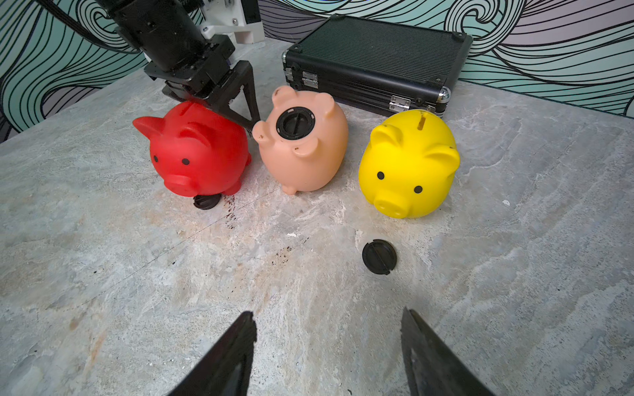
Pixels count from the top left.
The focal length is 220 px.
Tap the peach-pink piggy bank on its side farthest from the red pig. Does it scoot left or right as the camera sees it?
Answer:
left
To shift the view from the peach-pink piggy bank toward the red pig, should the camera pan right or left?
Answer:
left
